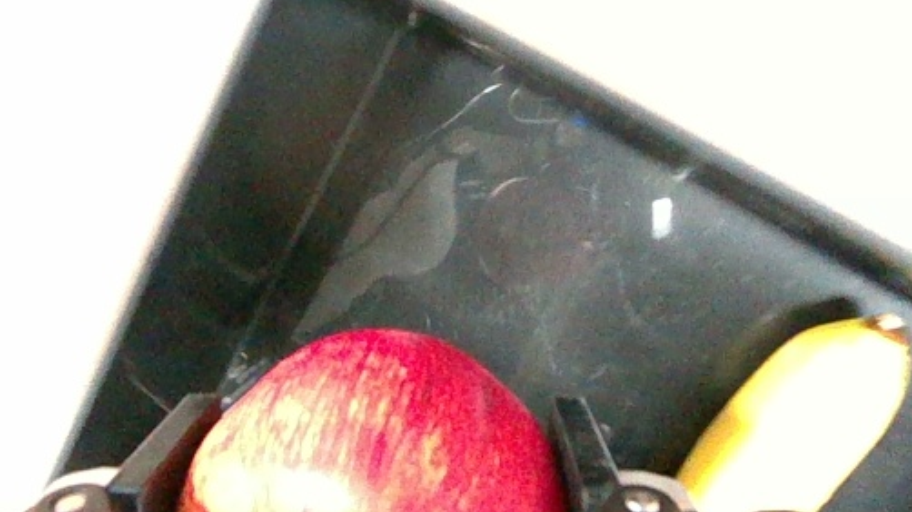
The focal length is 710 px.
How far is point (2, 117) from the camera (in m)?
0.34
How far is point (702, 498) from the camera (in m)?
0.24
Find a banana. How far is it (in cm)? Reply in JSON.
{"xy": [818, 403], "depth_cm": 22.4}
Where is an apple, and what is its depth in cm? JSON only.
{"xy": [378, 476], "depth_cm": 10.5}
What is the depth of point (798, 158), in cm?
25.2
